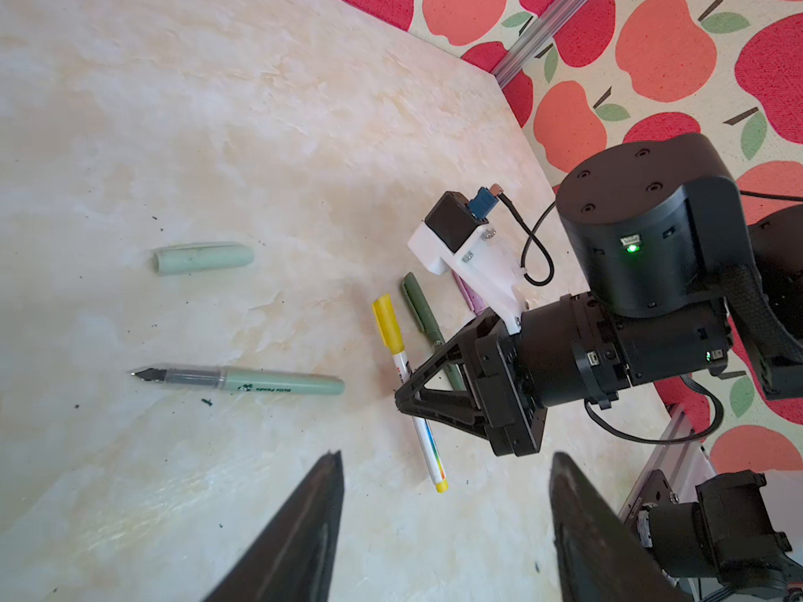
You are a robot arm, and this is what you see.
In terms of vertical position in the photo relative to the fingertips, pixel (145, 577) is further down.
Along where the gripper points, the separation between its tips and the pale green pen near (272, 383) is 5 in.
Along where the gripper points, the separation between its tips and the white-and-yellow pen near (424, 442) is 5 in.
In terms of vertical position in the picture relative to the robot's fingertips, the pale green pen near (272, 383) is further up.
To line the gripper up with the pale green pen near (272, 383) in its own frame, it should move 4 in left and 4 in down.
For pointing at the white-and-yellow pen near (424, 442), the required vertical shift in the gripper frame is down.
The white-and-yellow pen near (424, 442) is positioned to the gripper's left.
